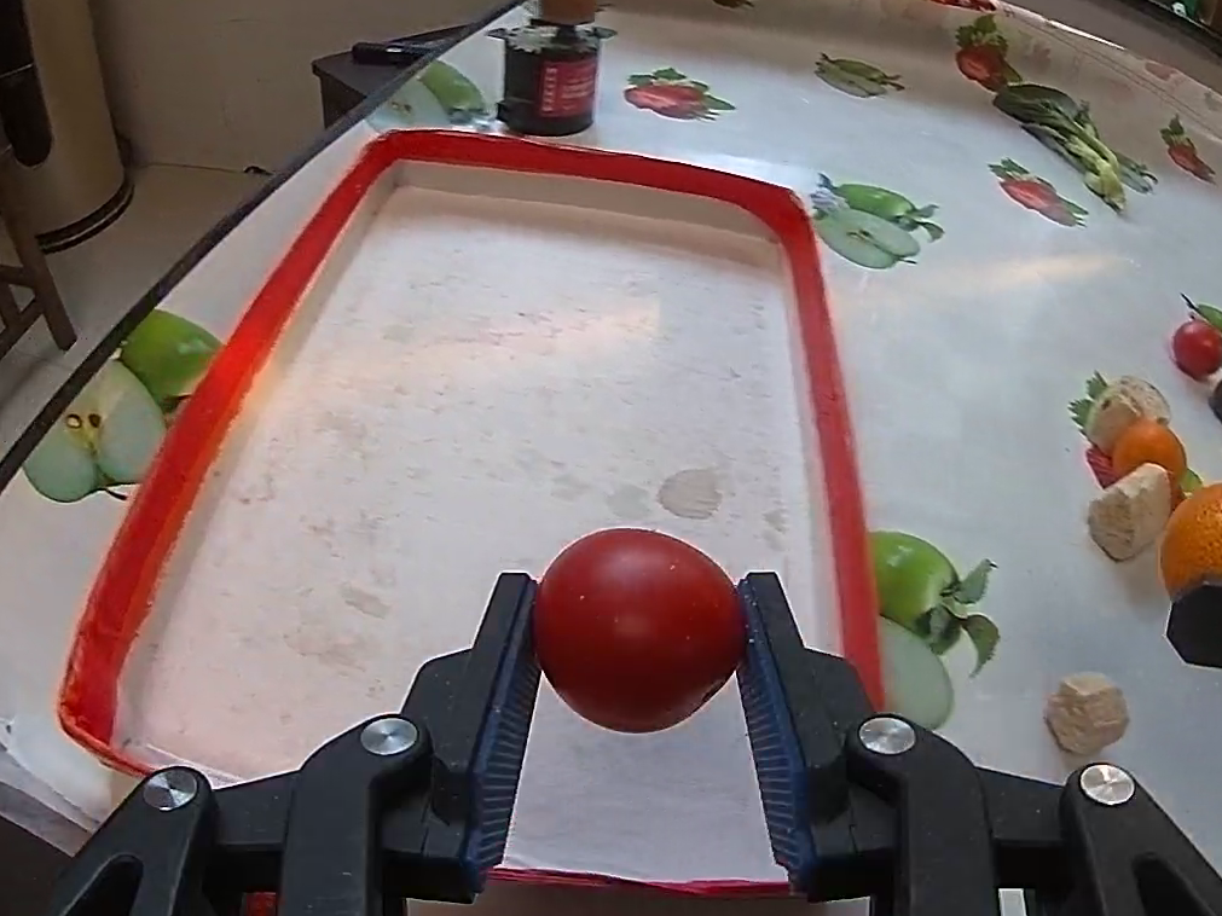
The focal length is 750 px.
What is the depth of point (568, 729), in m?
0.182
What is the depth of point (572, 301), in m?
0.301
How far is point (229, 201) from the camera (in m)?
1.659
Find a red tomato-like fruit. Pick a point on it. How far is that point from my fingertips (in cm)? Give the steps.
Where the fingertips would meet: at (632, 596), depth ≈ 13.1 cm
Red tomato-like fruit: at (635, 621), depth ≈ 10.2 cm
Ahead = object depth - fingertip depth = 10.2 - 13.1 = -2.9 cm
Right of the fingertips ≈ 0.0 cm
Down from the fingertips ≈ -0.4 cm
Straight-line distance = √(ahead² + right² + down²) = √((-2.9)² + 0.0² + (-0.4)²) = 2.9 cm
